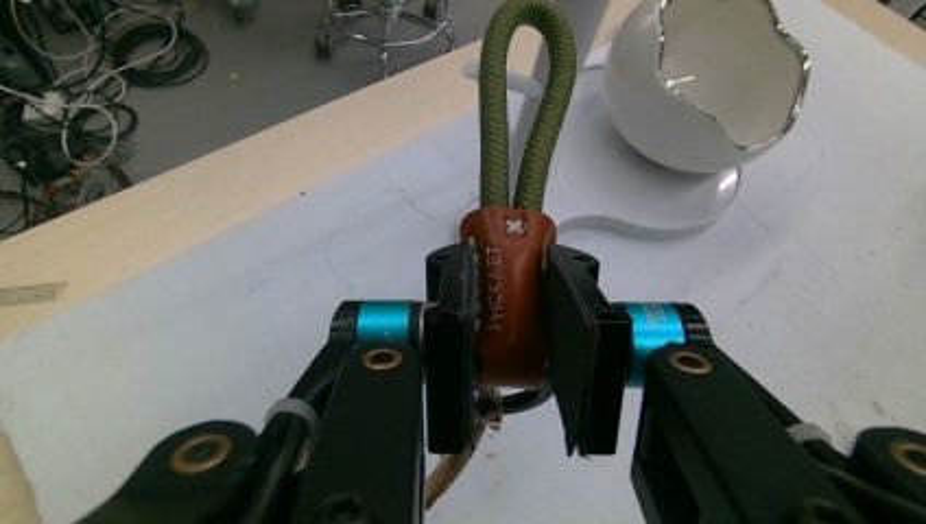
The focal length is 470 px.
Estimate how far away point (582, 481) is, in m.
0.258
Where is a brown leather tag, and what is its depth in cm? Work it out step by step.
Location: (512, 234)
Edges: (508, 208), (508, 385)
Size in the image = 385 - 208 = 177 px
Physical size ~ 3.9 cm
Distance = focal length * physical size / size in the image = 470 * 3.9 / 177 = 10.4 cm
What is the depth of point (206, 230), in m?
0.326
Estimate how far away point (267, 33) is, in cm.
132.1
